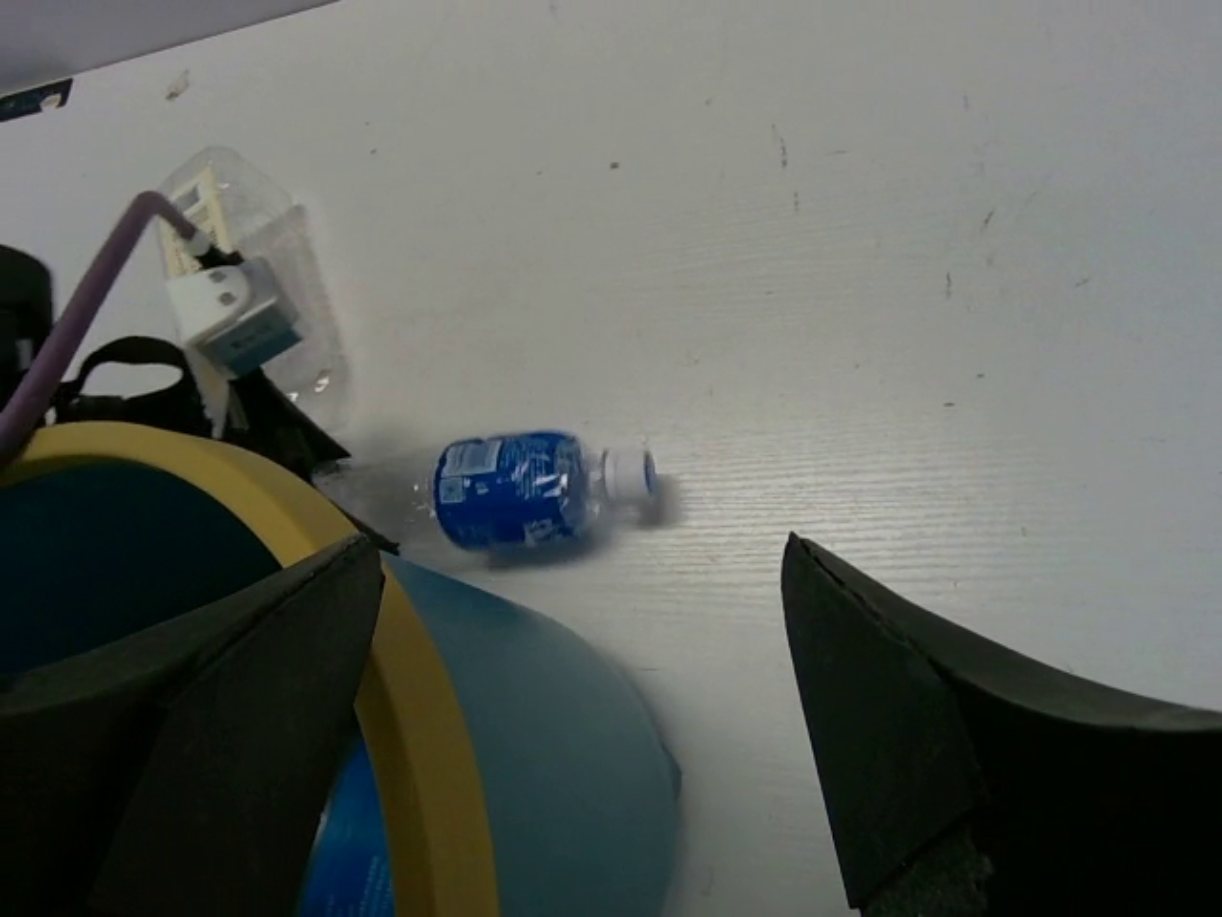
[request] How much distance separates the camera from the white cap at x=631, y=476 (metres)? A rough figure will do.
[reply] 0.42 m.
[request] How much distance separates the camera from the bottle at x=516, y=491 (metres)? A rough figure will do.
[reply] 0.38 m.
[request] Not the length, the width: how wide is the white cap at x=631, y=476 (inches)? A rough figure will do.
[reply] 1 in.
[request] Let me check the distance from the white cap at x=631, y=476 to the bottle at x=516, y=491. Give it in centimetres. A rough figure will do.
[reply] 7 cm.
